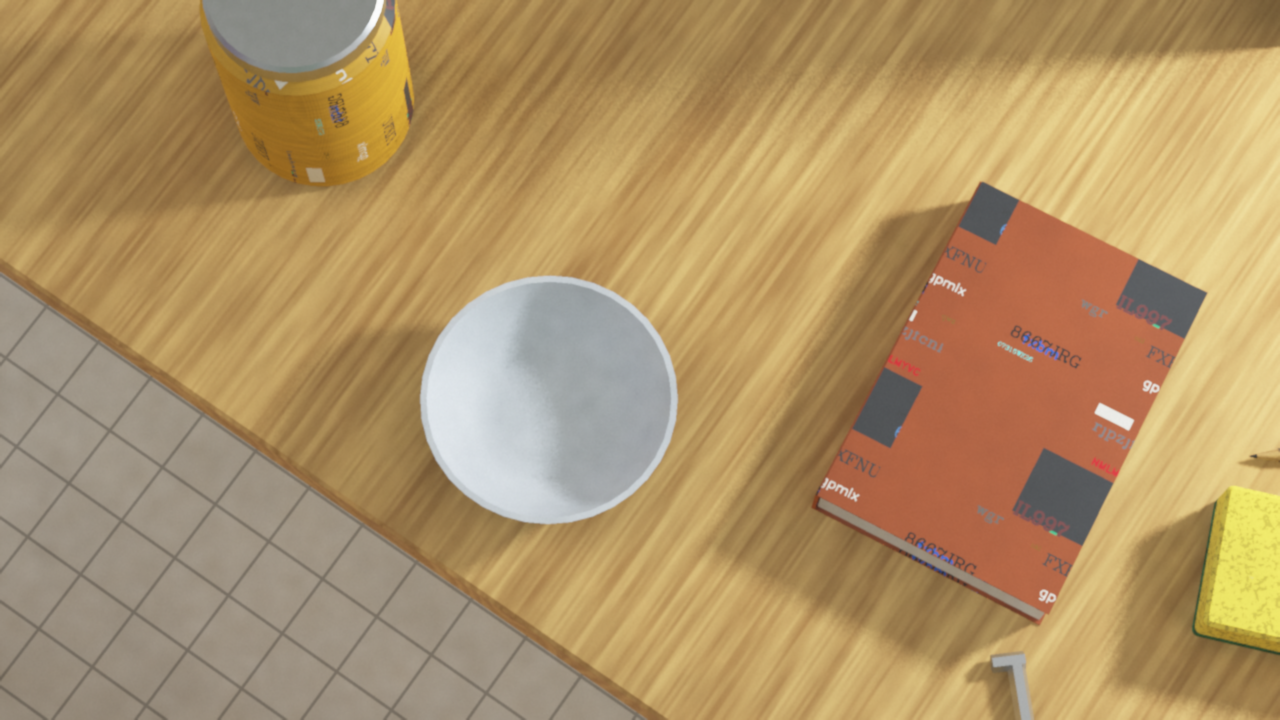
How far is the spot at x=453, y=202 from me, looking through this camera?
1.3 meters.

Find the distance between the bowl seen at x=548, y=399 and the book seen at x=1009, y=402.
0.2 meters.

I want to know how far the spot at x=165, y=148 is from the camera.
1.3 meters.

How far away from the viewer does the bowl seen at x=548, y=399 sit?
1.3 meters.

From where this photo was taken, how far away is the book seen at x=1009, y=402?
1.3 meters.

Estimate the camera's range to the spot at x=719, y=12.
1.4 meters.

